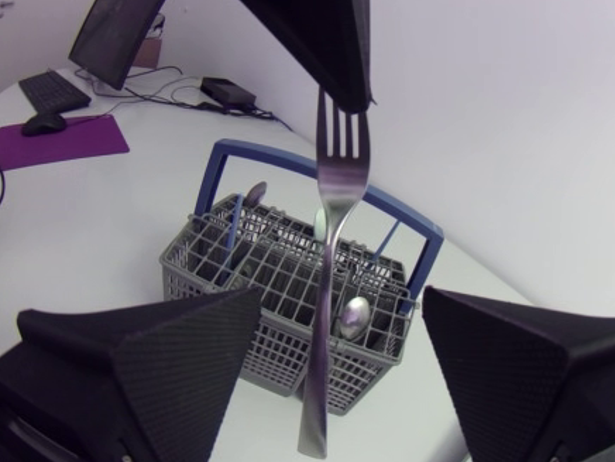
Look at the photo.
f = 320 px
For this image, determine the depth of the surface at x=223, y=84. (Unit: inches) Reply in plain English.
It's about 43.8 inches away.

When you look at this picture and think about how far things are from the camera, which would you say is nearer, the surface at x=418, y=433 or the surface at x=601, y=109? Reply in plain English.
The surface at x=418, y=433 is closer.

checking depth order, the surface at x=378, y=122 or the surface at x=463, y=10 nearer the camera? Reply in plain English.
Going with the surface at x=463, y=10.

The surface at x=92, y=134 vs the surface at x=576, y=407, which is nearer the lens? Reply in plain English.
The surface at x=576, y=407, by the look of it.

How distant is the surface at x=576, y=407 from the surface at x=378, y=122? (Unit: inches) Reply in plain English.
My estimate is 33.6 inches.

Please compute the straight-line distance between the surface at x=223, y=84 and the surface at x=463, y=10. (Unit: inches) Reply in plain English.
My estimate is 34.8 inches.

